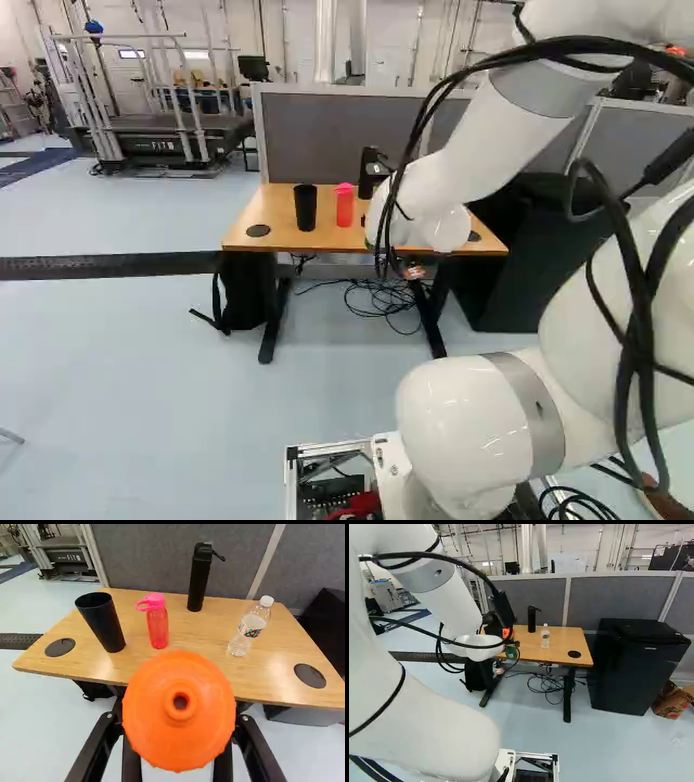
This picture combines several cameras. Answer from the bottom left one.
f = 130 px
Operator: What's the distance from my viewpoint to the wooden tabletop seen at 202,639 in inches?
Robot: 19.2 inches
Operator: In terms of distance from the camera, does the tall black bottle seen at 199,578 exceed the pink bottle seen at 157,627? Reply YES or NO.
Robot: YES
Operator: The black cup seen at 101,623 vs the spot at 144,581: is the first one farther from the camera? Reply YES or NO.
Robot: NO
